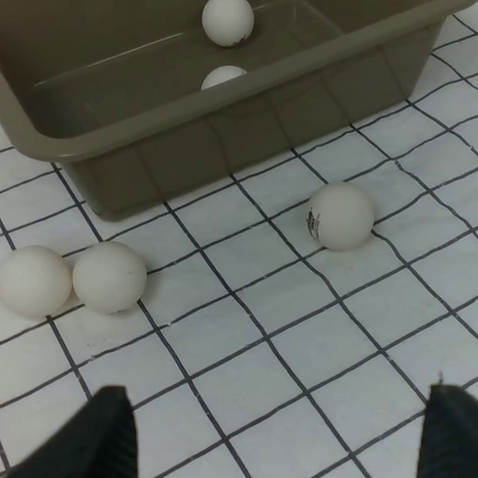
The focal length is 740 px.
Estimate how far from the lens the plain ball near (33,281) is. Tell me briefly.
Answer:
Estimated at 16.0 in.
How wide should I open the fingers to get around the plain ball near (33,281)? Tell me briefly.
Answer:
Something like 1.6 in.
